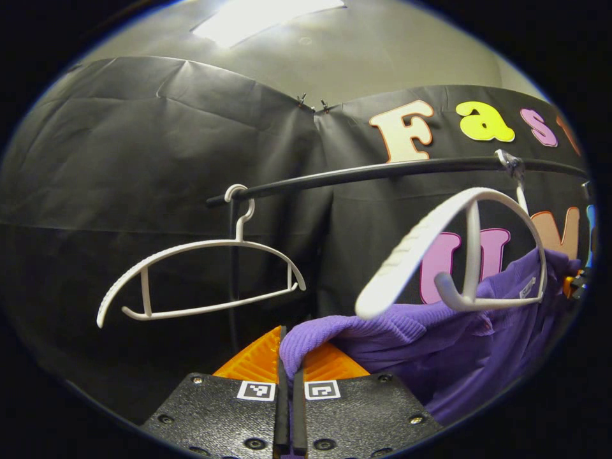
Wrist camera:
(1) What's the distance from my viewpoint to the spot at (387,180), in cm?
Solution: 64.5 centimetres
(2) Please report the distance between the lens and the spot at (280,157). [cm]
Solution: 61.9 centimetres
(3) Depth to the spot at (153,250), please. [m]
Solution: 0.289 metres
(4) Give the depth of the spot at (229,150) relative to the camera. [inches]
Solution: 18.2 inches
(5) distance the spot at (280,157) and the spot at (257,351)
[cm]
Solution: 62.9 centimetres
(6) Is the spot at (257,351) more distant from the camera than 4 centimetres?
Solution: yes
